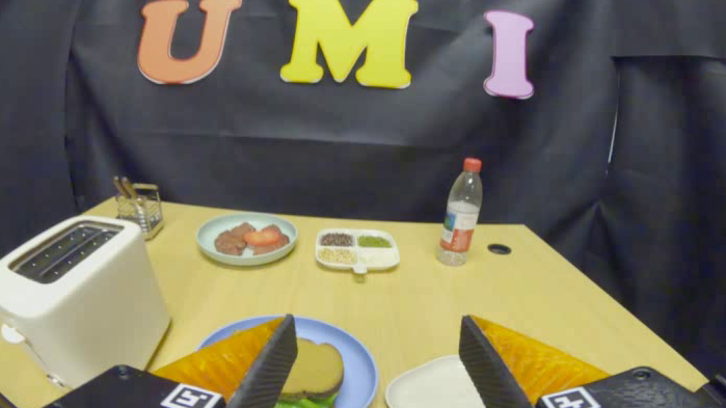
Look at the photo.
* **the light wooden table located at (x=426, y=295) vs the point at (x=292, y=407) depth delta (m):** 0.289
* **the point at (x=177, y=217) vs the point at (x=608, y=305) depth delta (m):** 0.282
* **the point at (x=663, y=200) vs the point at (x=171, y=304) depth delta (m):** 0.251
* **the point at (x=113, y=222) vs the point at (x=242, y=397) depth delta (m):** 0.228
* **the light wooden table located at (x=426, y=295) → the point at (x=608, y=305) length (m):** 0.336
